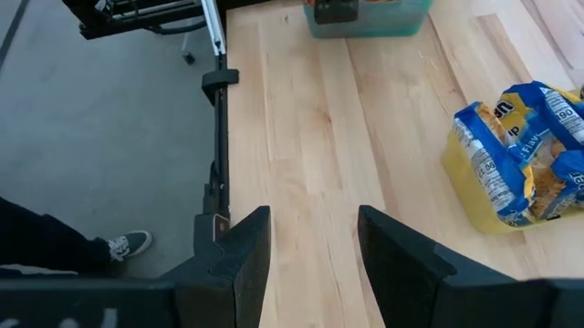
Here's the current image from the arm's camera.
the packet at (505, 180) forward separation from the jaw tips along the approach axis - 136 mm
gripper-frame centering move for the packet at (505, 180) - Right: 176 mm; down: 44 mm
